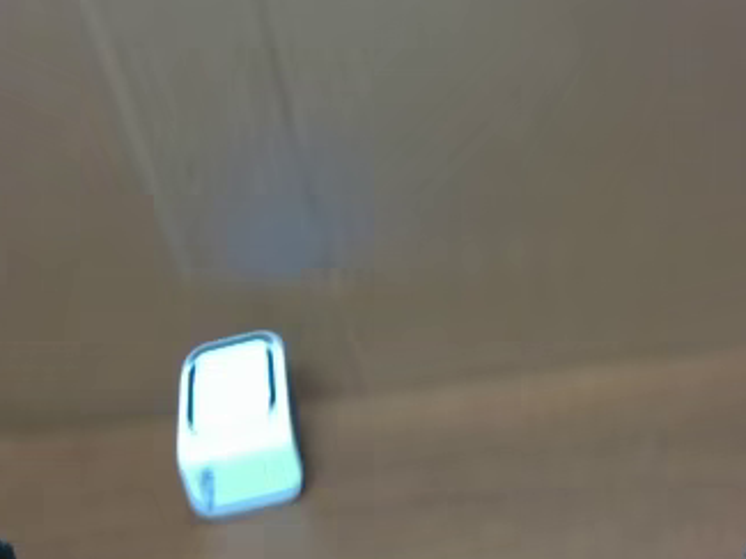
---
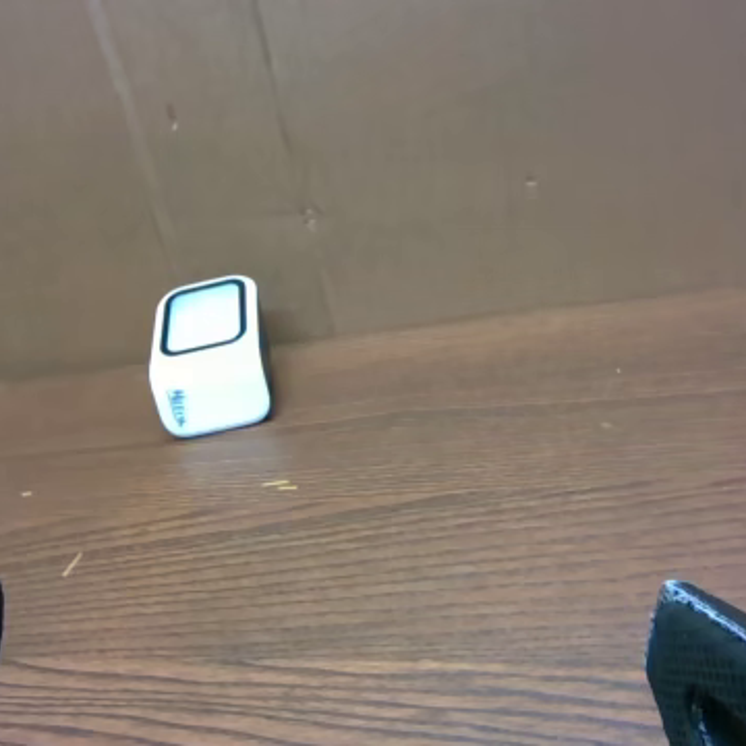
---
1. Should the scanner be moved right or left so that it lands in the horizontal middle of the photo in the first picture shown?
right
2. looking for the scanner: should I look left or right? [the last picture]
left
